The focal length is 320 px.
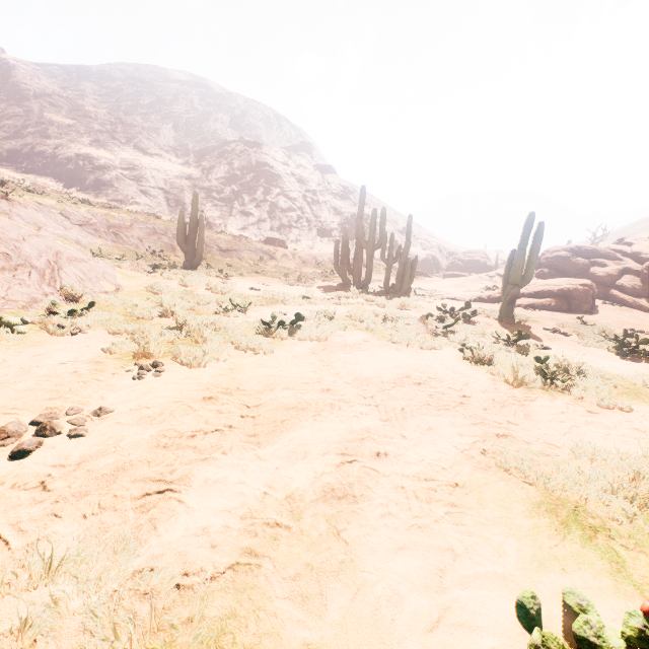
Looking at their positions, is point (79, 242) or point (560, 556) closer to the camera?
point (560, 556)

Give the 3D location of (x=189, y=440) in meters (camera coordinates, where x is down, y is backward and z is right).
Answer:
(1.00, -2.80, -1.17)

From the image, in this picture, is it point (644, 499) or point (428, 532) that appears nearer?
point (428, 532)

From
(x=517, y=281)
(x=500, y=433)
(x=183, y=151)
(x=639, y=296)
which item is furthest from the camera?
(x=183, y=151)

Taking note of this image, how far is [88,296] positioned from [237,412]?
6801 millimetres

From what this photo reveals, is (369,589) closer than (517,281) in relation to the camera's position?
Yes

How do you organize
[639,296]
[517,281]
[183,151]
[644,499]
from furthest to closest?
[183,151]
[639,296]
[517,281]
[644,499]

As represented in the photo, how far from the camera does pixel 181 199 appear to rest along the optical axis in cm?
4503

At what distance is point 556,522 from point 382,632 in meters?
1.50

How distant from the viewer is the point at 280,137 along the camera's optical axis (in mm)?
77562

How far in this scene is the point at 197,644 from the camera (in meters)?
1.30

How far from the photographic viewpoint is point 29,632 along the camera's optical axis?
4.27ft

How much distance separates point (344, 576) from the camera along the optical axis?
170 centimetres

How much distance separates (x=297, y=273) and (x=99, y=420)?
23.3 m

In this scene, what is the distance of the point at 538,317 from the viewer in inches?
494

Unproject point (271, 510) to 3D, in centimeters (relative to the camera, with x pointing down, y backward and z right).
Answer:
(120, -210, -34)

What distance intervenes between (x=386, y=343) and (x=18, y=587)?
5931 millimetres

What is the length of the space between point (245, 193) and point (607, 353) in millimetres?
50763

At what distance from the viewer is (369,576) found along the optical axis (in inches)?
67.1

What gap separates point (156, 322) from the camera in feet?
22.6

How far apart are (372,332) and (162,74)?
9878 cm

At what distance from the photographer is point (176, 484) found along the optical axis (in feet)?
7.50

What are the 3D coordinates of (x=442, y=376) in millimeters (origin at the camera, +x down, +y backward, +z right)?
(810, -5035, 1833)
